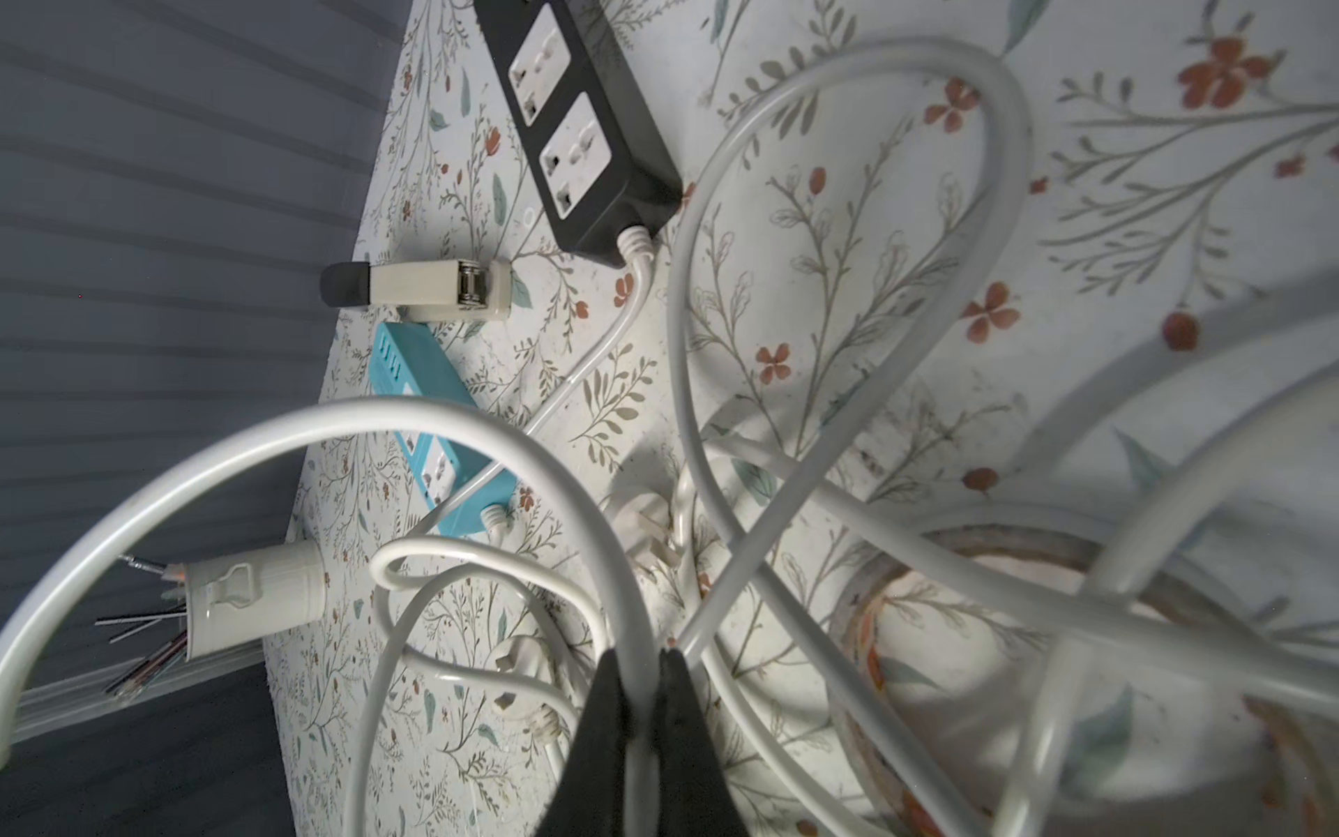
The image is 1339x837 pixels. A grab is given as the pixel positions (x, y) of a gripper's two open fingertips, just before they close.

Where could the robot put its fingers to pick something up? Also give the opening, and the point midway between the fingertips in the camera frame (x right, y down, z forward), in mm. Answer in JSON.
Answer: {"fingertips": [[658, 351], [716, 333]], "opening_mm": 29, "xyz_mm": [15, -25, 188]}

